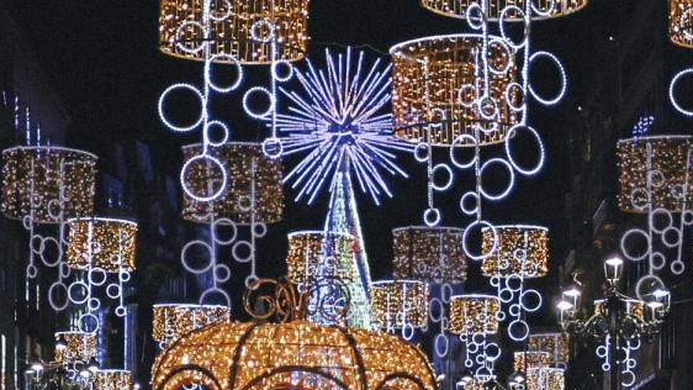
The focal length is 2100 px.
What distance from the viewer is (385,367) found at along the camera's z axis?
19050mm

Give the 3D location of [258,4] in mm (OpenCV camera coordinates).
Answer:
(-698, -1509, 16706)

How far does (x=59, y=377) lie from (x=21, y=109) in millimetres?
32746

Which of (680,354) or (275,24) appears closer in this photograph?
(275,24)

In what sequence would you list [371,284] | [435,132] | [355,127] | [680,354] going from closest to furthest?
[435,132] < [355,127] < [371,284] < [680,354]

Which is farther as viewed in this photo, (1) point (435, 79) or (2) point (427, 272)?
(2) point (427, 272)

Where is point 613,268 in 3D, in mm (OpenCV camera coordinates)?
(3768, 1036, 29688)

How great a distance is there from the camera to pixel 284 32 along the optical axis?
16858mm

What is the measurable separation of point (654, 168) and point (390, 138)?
8640 mm

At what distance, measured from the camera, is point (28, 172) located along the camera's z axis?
100 ft

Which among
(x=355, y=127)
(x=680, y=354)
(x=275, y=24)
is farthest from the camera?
(x=680, y=354)

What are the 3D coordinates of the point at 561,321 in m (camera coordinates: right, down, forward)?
(3.70, 2.17, 36.12)

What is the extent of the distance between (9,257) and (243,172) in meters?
47.5

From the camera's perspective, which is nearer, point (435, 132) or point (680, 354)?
point (435, 132)

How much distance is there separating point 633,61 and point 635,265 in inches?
269

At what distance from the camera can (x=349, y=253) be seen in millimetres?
56261

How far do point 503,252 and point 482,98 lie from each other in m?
18.8

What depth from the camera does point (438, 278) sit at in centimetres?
3738

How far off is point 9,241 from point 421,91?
191 ft

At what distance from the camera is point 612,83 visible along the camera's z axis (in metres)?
75.5

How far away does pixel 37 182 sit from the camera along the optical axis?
30.7 meters

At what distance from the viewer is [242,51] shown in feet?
57.5

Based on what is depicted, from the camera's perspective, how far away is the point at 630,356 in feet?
229
